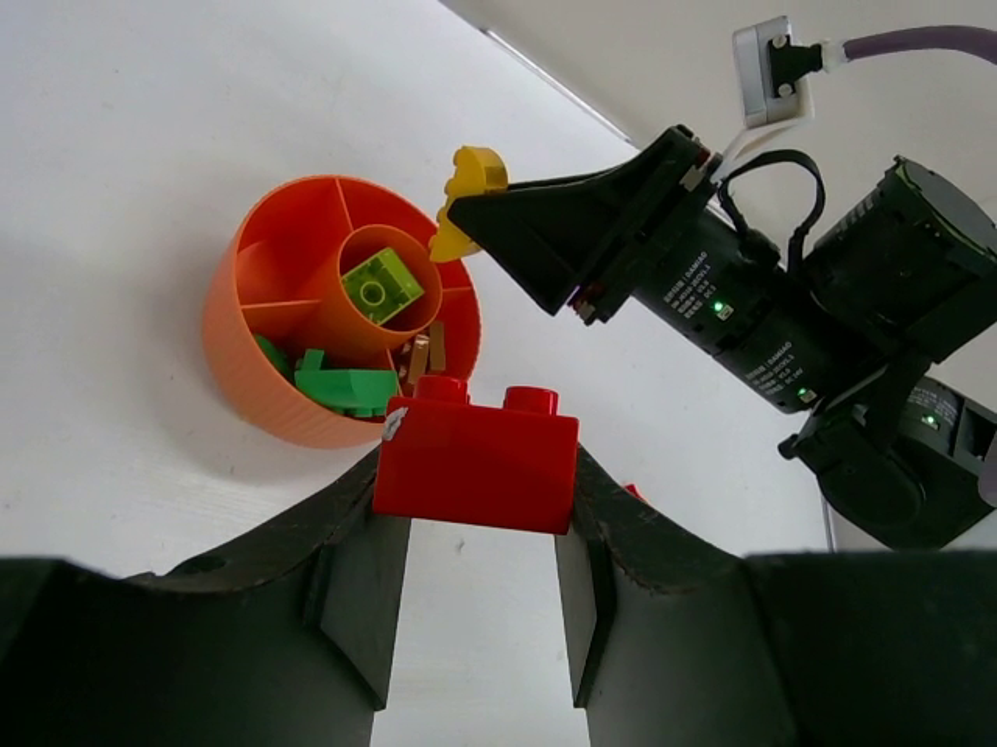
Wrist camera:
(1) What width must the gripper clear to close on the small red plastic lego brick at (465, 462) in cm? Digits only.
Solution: 2.0
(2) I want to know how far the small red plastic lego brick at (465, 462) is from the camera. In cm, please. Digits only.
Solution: 10.4
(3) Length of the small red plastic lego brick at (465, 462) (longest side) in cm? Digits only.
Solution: 3.3
